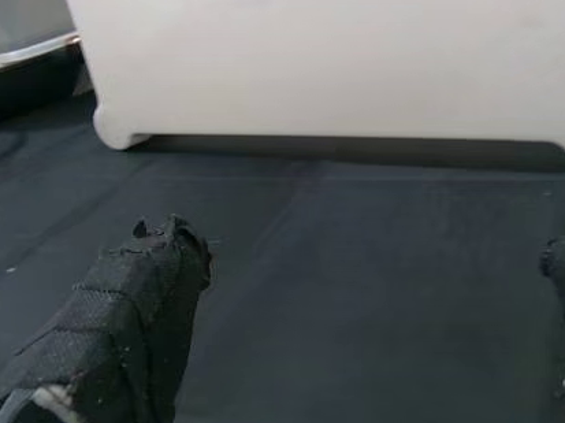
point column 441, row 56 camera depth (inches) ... 14.1
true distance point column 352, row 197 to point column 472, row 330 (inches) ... 6.0
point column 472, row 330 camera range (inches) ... 9.9
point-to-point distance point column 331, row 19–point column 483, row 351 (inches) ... 9.9
